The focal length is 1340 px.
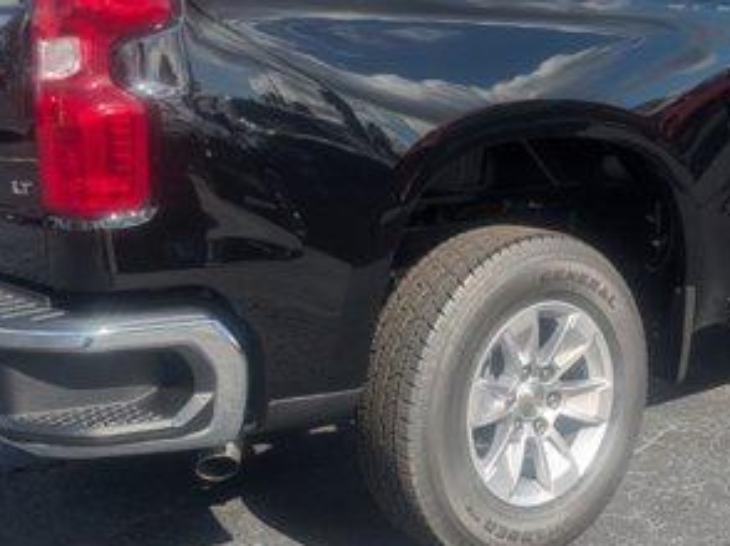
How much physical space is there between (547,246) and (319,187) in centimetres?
65

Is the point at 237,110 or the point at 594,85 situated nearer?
the point at 237,110

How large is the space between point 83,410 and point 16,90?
2.05 feet

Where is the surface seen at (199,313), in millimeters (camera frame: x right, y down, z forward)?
(-315, 77, 2613)

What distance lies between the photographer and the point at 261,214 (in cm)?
266

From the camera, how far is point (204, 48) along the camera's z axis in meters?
2.56

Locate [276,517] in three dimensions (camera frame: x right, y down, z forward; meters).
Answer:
(-0.23, 0.63, 3.55)

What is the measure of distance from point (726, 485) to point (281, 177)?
1.69 m

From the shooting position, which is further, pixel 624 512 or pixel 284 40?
pixel 624 512

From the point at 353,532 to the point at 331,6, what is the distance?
1381 millimetres

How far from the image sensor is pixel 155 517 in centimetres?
357

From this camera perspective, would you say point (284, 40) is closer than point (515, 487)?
Yes

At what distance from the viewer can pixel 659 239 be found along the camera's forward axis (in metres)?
3.54

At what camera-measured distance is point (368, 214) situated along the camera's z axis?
9.17ft

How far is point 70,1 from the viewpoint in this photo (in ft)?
8.19

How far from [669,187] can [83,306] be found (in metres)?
1.55

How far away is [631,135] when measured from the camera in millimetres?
3196

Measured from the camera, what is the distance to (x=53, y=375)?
8.45 ft

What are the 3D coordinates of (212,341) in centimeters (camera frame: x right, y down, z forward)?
(-29, 13, 261)

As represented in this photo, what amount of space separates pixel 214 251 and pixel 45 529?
1.24 m

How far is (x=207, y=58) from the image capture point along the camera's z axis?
2562 millimetres
